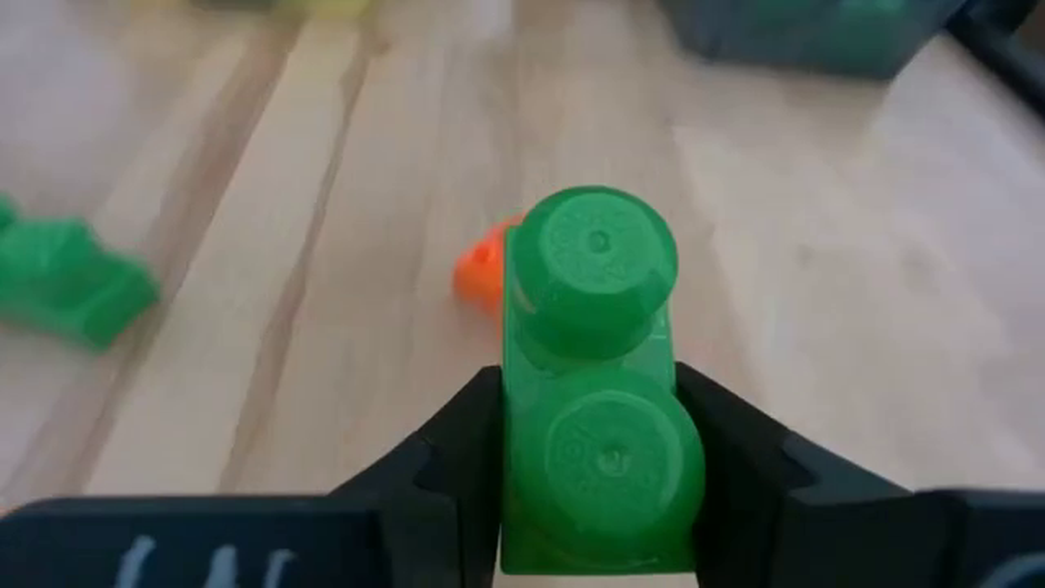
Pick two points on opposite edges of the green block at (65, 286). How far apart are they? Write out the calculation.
Physical span: about 3.8 cm
Endpoints: (51, 331), (86, 224)
Span in the image = sqrt((86 - 51)^2 + (331 - 224)^2) = 113 px
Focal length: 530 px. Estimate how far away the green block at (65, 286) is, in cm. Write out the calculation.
Distance = focal length * physical span / span in the image = 530 * 3.8 / 113 = 17.8 cm
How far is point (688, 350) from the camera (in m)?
0.217
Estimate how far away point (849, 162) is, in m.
0.321
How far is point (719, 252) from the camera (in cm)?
25.6
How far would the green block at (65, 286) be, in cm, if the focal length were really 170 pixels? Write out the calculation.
Distance = focal length * physical span / span in the image = 170 * 3.8 / 113 = 5.7 cm
